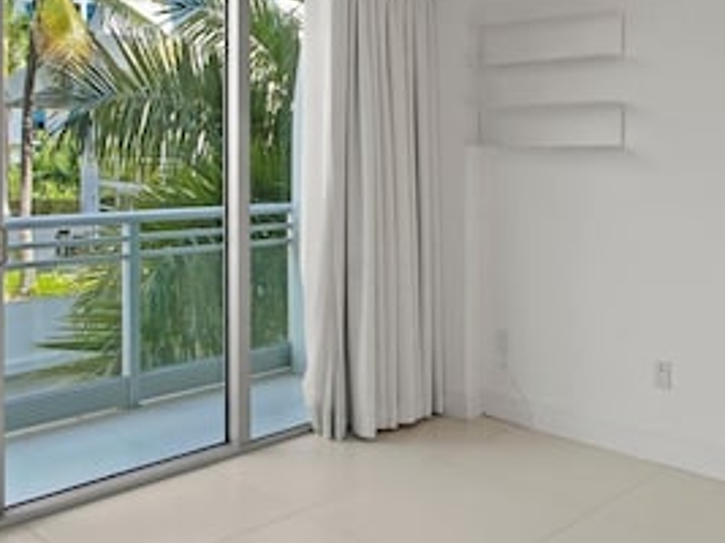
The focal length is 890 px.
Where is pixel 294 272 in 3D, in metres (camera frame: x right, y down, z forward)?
(-0.32, 0.00, 4.27)

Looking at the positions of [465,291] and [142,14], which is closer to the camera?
[142,14]

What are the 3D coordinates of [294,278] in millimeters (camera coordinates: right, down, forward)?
(-321, 24, 4276)

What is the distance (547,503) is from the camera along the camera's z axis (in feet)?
11.3

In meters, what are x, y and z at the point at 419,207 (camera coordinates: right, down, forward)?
(0.28, -0.32, 4.33)

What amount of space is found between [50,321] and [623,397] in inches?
95.8

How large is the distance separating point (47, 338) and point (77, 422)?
1.49 feet

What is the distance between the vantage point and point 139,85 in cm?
352

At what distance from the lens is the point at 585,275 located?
4.06 m

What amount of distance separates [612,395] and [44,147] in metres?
2.60

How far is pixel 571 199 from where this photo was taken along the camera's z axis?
4060mm

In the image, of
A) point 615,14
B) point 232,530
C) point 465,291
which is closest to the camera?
point 232,530

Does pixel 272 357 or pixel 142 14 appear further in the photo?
pixel 272 357

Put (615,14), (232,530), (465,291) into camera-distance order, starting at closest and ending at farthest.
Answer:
1. (232,530)
2. (615,14)
3. (465,291)

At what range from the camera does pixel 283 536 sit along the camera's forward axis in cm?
315

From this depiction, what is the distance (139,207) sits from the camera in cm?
364

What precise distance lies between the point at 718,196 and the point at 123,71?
7.95ft

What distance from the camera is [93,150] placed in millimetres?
3426

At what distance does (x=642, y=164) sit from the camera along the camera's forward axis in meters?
3.79

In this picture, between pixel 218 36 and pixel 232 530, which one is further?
pixel 218 36

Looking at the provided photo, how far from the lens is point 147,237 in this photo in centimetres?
370

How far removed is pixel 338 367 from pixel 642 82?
1.85 m

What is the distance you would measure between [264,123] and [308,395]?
127 cm
